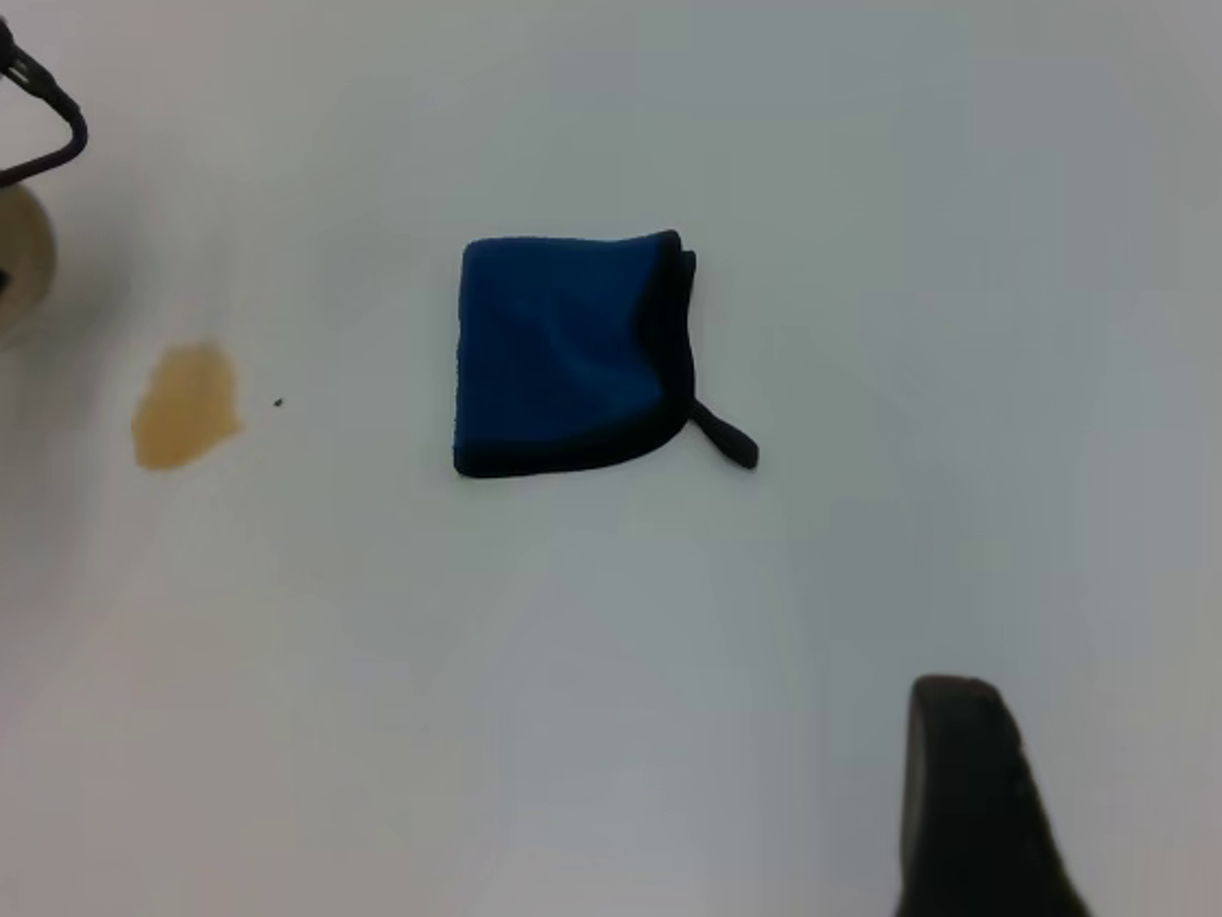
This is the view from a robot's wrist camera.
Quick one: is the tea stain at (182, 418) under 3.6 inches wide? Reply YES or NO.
YES

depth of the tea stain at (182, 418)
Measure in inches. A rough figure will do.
24

